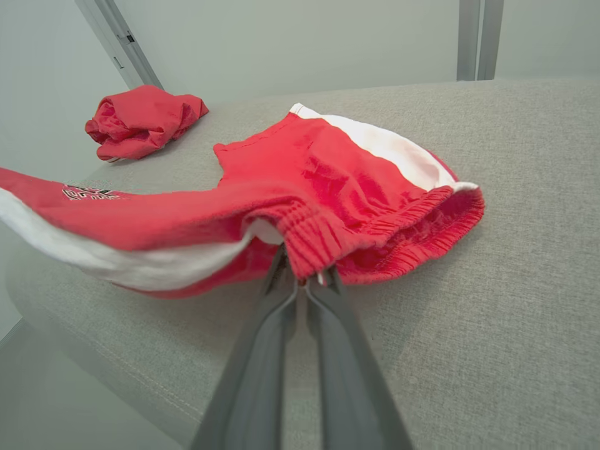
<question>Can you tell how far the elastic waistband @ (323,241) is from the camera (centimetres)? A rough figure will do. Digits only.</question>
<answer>9</answer>
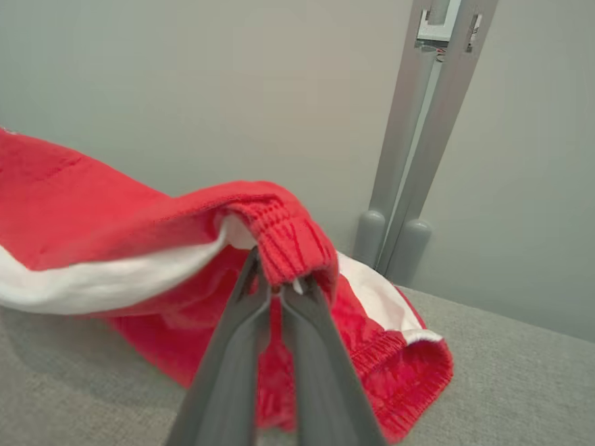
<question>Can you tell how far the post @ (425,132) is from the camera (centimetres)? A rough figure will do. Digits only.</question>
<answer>42</answer>
